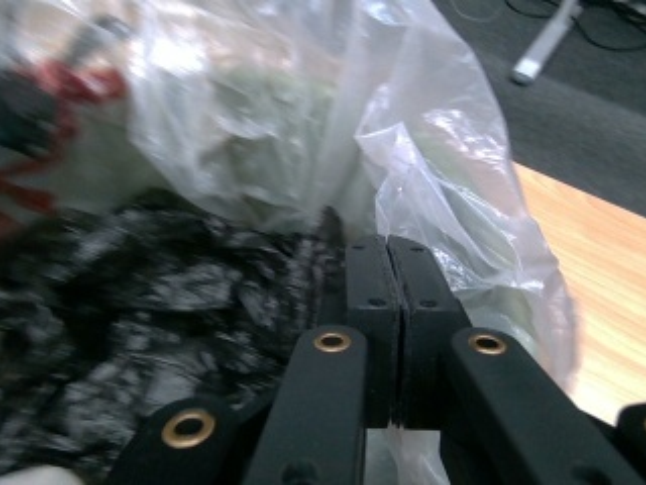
Which is farther from the spot the photo was taken from, the point at 402,110 or the point at 384,259? Answer in JSON.
=> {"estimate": "point at 402,110"}
Depth estimate for the point at 606,249, please. Measure in cm. Answer in JSON.
=> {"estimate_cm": 35.2}
Is the point at 459,322 set back farther from the camera than the point at 586,45? Answer in JSON.
=> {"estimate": false}
What's the distance to the point at 616,162 from the camera position in cm? Answer in JSON.
=> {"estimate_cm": 120.6}
What's the depth of the point at 517,33 in this frame in cm? Answer in JSON.
=> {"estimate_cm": 151.2}
